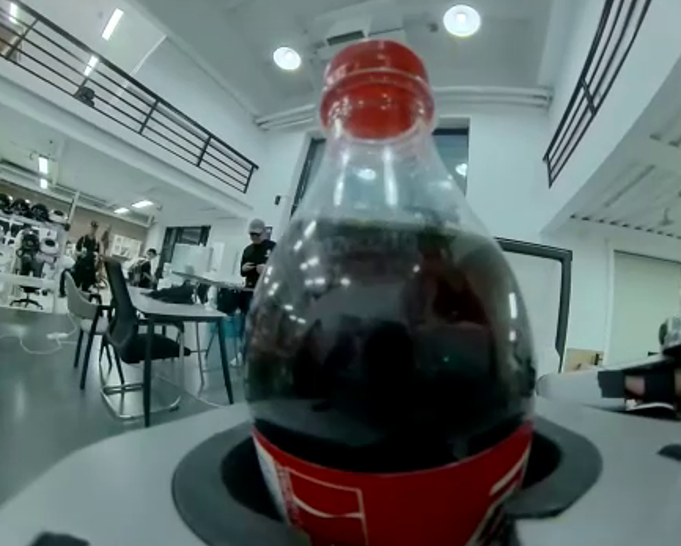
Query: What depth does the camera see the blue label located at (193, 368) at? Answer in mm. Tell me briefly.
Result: I can't find the blue label in this picture.
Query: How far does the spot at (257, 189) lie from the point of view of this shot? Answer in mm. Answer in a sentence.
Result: The camera is separated from the spot at (257, 189) by 5351 mm.
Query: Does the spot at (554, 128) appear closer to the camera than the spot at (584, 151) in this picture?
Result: nope
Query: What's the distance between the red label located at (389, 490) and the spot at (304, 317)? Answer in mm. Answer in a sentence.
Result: Taking depth into account, the red label located at (389, 490) and the spot at (304, 317) are 52 mm apart.
